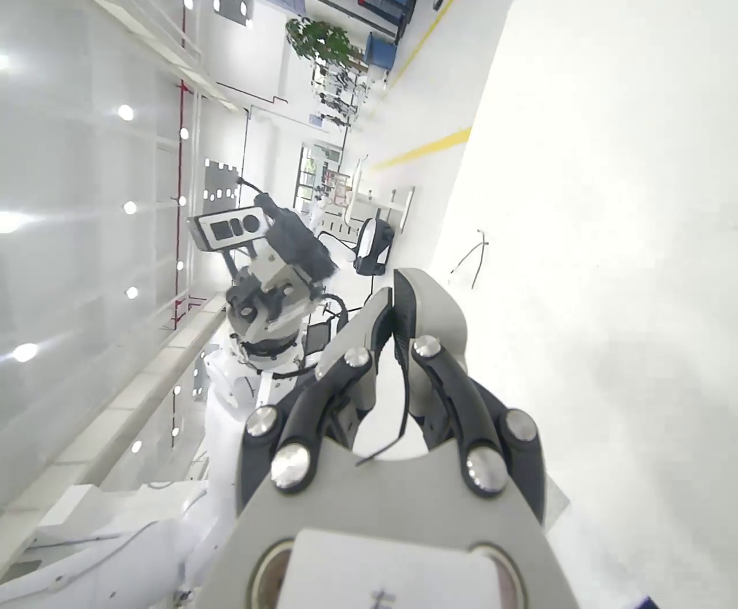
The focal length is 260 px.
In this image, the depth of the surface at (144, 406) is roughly 191.2 in.
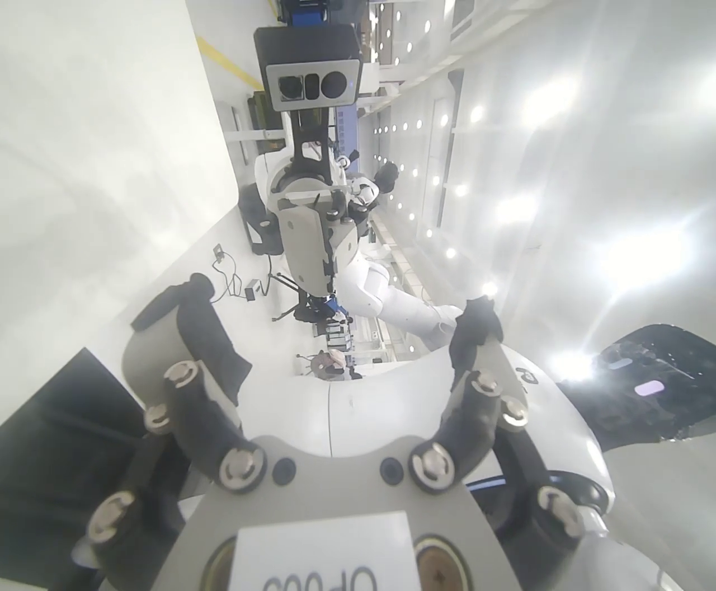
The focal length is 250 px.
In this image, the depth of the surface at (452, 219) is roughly 260.9 in.
